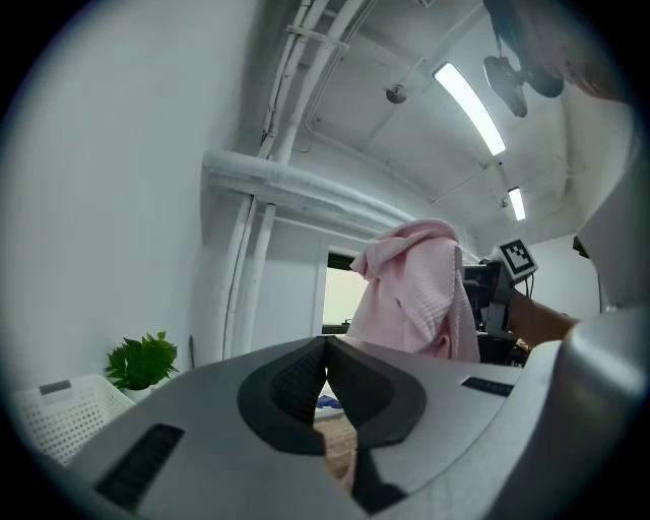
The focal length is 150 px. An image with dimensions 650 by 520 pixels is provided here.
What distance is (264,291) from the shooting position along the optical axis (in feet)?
3.835

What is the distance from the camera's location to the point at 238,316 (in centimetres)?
98.9

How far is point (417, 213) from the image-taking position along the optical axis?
2.114 metres

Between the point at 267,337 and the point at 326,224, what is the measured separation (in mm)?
1146

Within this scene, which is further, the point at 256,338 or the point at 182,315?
the point at 256,338

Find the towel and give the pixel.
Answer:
(417, 289)

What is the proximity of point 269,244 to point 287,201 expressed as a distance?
0.375 meters

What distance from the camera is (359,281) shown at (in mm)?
1836

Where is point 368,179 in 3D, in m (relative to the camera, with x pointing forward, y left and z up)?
(1.726, -0.604, 1.021)

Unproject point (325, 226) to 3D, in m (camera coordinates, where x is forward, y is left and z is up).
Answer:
(1.477, -0.060, 0.338)

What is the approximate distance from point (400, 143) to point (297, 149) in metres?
1.520

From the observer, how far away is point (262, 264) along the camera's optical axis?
108.6 cm

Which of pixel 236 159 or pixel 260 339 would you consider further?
pixel 260 339

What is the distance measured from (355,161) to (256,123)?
4.034 feet

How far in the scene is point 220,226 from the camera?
1105 millimetres

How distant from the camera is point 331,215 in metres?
1.305

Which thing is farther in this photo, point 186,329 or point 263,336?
point 263,336

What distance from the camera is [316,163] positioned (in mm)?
1428
